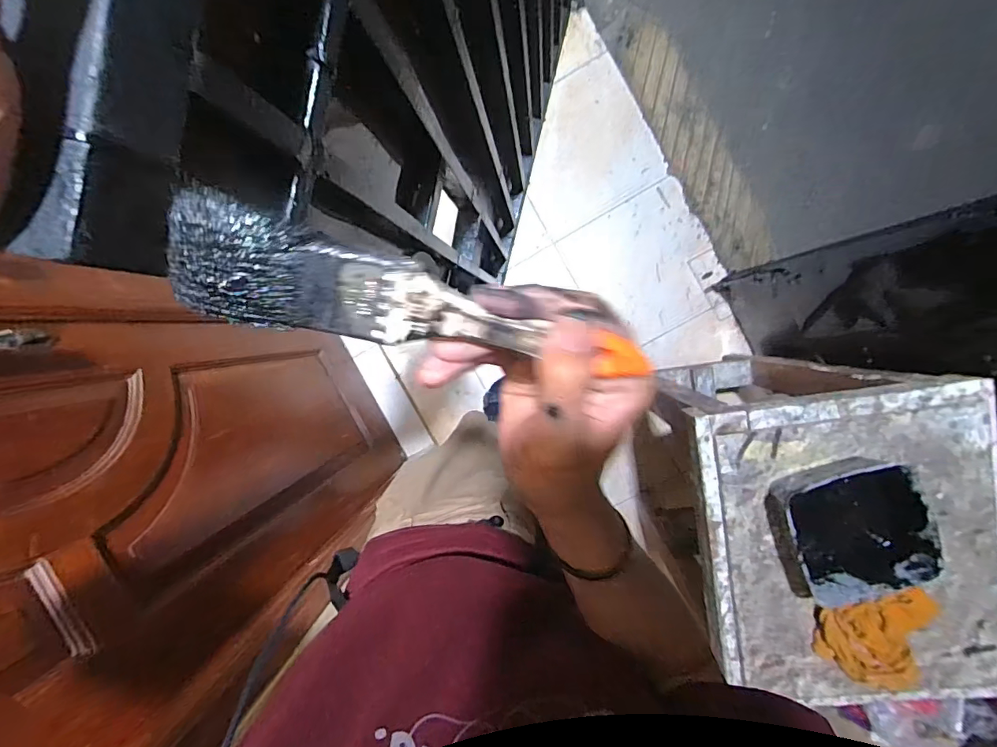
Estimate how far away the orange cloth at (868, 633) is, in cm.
64.0
